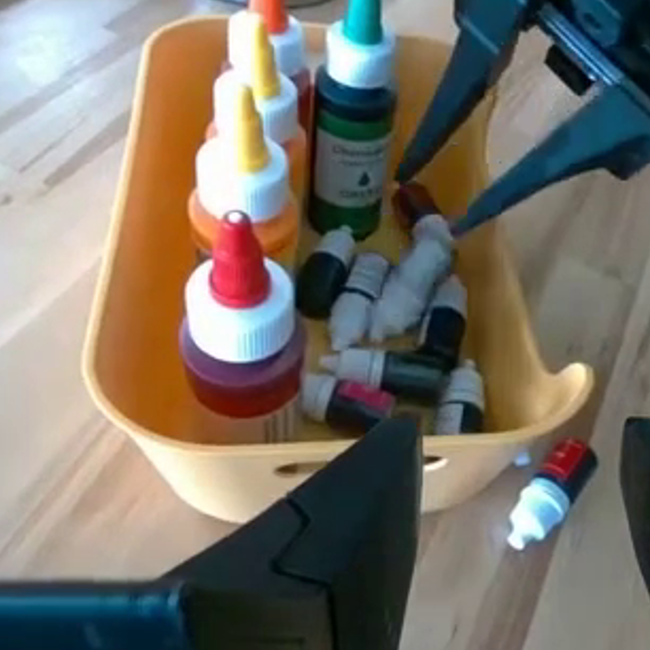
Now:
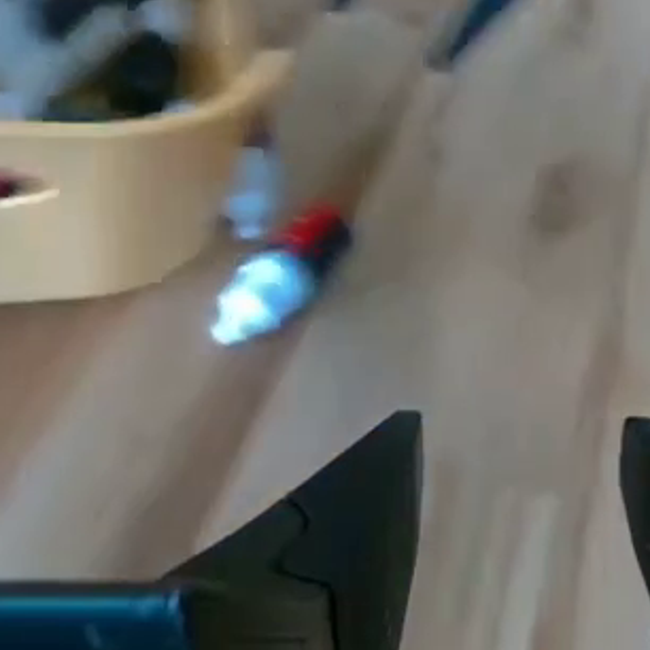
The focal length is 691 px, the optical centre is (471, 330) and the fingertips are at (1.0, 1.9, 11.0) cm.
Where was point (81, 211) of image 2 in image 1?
[452, 470]
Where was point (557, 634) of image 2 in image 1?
out of view
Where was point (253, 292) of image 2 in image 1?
[529, 510]
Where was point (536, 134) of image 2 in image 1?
out of view
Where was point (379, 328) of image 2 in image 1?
[613, 538]
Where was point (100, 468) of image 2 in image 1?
[435, 645]
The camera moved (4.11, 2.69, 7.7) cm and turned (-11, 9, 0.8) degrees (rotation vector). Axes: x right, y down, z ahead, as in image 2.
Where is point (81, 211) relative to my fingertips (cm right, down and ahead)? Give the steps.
In image 1: (452, 470)
Lens distortion: small
Corrected for the turn = (452, 470) rotated by (11, -9, -0.8) degrees = (344, 337)
Shift in x = 344 − 81 = 263 px
Pixels from centre = 344 − 471 = -127 px
Depth = (focal length × move right − pixels from centre × move ahead) / shift = (691 × 4.11 − (-127) × 7.7) / 263 = (2840.01 − (-977.9)) / 263 = 3817.91 / 263 = 14.5 cm
Right of the camera = (x − centre x) × depth / focal length = (81 − 471) × 14.5 / 691 = -8.2 cm
Down from the camera = (y − centre y) × depth / focal length = (211 − 330) × 14.5 / 691 = -2.5 cm
From the fingertips = (right, down, depth) − fingertips = (-8.2, -2.5, 14.5) − (1.0, 1.9, 11.0) = (-9.2, -4.4, 3.5) cm
Would the fingertips close on that exact spot? no
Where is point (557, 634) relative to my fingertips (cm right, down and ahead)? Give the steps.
In image 1: out of view, so can't triangulate
Estimated depth ≈ 18.4 cm
Right of the camera = (x − centre x) × depth / focal length = (557 − 471) × 18.4 / 691 = 2.3 cm
Down from the camera = (y − centre y) × depth / focal length = (634 − 330) × 18.4 / 691 = 8.1 cm
From the fingertips = (right, down, depth) − fingertips = (2.3, 8.1, 18.4) − (1.0, 1.9, 11.0) = (1.3, 6.2, 7.4) cm
Would the fingertips close on that exact spot? no
